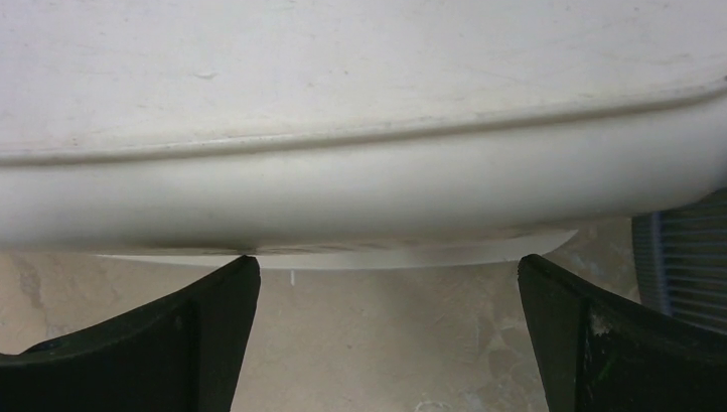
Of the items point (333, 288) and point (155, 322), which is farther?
point (333, 288)

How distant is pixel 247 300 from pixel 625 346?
0.344ft

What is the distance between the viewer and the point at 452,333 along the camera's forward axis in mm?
245

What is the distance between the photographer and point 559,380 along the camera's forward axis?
0.361 feet

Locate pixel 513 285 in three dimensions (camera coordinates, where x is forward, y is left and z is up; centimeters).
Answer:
(24.1, -8.5, -4.5)

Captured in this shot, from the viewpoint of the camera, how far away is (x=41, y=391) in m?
0.06

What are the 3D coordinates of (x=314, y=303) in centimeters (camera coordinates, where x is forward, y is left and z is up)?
(26.1, 2.9, -5.8)

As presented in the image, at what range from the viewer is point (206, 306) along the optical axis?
0.11m

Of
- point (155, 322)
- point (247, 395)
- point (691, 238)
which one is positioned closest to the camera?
point (155, 322)

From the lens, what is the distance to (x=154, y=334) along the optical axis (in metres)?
0.09

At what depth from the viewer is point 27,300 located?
0.972 feet

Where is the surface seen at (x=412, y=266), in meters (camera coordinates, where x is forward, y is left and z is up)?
(0.252, -0.029, -0.035)

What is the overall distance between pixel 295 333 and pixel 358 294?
0.149 ft

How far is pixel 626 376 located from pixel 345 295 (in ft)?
0.63

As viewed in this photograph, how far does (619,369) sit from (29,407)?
0.315ft

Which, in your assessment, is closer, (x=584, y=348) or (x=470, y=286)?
(x=584, y=348)

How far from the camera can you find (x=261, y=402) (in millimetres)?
263

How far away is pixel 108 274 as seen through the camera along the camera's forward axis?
287 mm

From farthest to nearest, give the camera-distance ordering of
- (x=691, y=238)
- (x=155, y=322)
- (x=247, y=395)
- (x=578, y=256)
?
1. (x=247, y=395)
2. (x=578, y=256)
3. (x=691, y=238)
4. (x=155, y=322)

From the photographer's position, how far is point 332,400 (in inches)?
10.04

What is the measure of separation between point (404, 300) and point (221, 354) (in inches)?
5.85

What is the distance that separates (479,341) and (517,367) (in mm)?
25

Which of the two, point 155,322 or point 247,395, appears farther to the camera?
point 247,395
